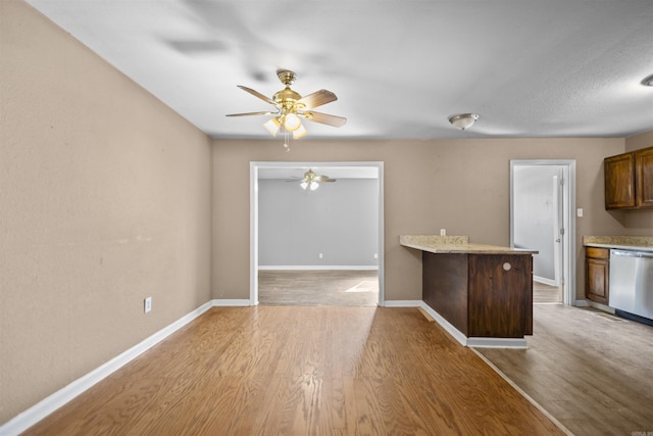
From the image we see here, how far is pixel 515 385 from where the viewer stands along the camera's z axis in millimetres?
2158

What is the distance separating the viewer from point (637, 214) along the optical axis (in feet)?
13.6

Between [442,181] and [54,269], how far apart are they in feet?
13.9

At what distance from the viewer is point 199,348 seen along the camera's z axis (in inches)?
110

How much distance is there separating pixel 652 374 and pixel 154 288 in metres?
4.16

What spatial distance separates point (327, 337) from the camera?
3072mm

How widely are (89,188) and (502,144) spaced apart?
4762 mm

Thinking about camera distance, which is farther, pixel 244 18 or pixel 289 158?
pixel 289 158

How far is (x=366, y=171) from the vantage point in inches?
269

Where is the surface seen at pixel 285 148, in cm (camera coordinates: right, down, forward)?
(-59, -99, 440)

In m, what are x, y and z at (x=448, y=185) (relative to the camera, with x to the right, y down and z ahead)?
(1.74, -0.46, 4.40)

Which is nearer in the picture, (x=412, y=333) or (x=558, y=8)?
(x=558, y=8)

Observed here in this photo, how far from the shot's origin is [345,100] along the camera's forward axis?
3043 millimetres

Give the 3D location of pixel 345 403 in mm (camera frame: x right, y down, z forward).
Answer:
(118, 1157, 1926)

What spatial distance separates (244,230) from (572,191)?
15.2ft

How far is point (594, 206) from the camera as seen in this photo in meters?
4.32

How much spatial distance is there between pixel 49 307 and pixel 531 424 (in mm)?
2866

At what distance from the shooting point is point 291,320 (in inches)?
143

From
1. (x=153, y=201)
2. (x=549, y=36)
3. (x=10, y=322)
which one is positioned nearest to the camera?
(x=10, y=322)

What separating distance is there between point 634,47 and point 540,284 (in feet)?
15.9

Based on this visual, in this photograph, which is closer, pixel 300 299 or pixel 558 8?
pixel 558 8

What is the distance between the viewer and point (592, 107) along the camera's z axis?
319 centimetres

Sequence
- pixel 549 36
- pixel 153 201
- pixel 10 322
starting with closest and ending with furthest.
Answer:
pixel 10 322, pixel 549 36, pixel 153 201
